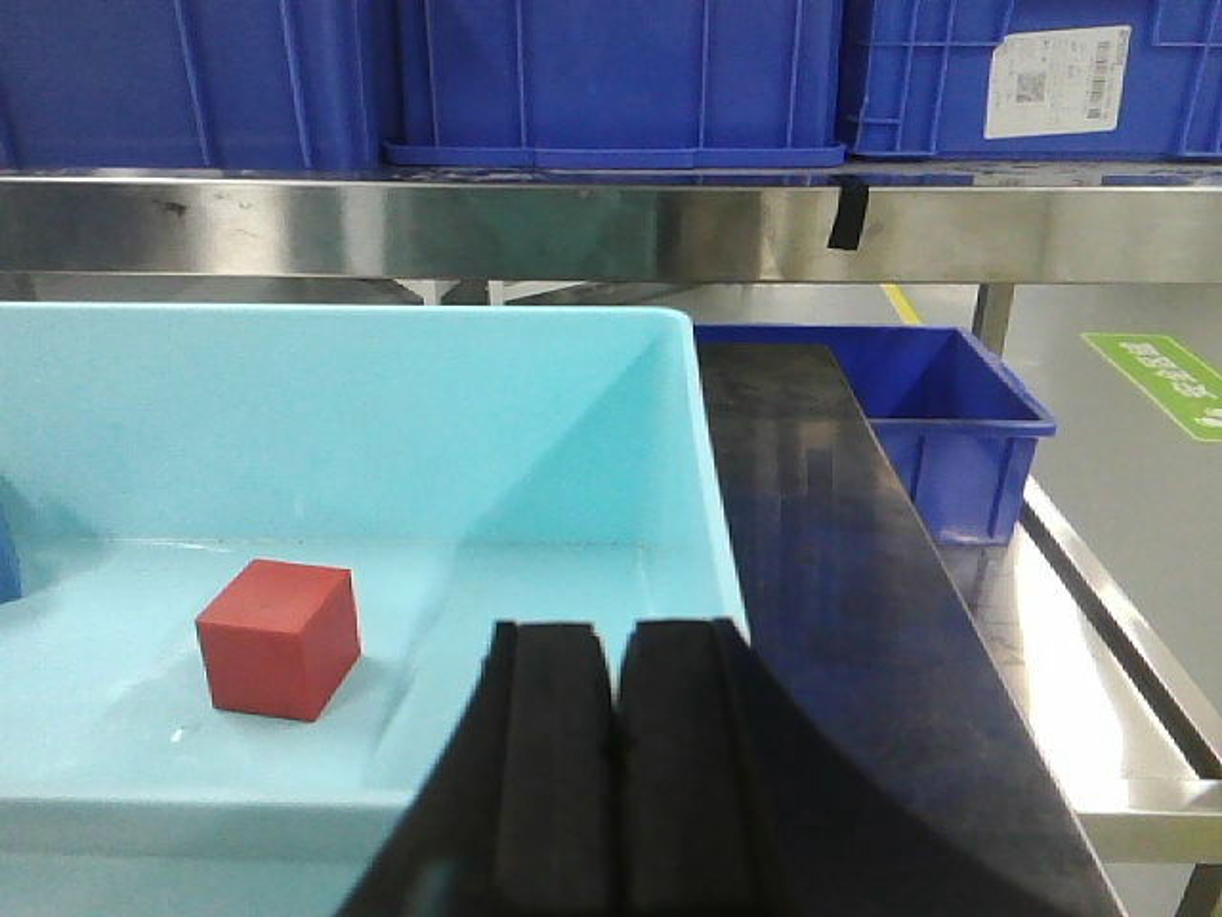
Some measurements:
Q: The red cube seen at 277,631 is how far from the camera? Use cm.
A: 27.2cm.
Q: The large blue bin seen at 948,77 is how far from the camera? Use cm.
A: 72.2cm.
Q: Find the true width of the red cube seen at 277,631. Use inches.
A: 2.0in.
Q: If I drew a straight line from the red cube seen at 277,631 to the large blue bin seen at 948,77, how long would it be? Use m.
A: 0.657m.
